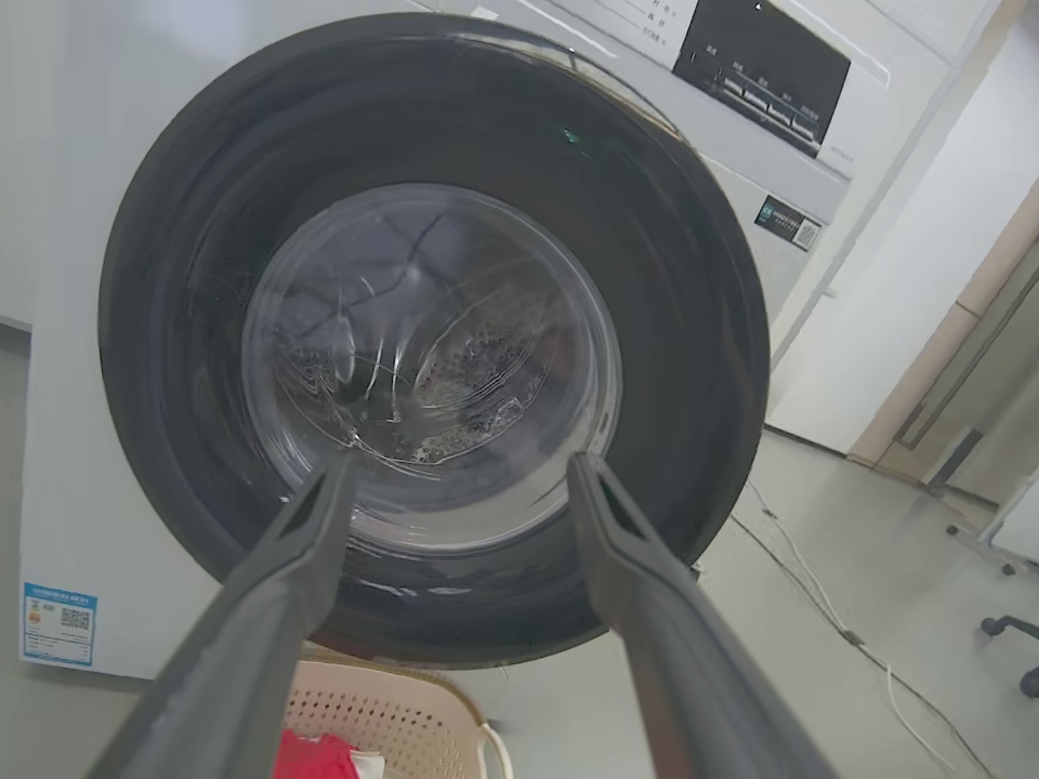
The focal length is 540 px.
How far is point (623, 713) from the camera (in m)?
0.80
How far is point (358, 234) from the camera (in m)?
0.41
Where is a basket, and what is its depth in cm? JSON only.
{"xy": [396, 710], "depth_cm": 55.3}
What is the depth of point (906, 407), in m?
3.34
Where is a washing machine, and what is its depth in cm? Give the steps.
Position in the image: (276, 293)
Endpoints: (33, 339), (768, 339)
Span in pixels = 768 - 33 = 735 px
Real span ≈ 53.0 cm
Distance = focal length * real span / span in pixels = 540 * 53.0 / 735 = 38.9 cm
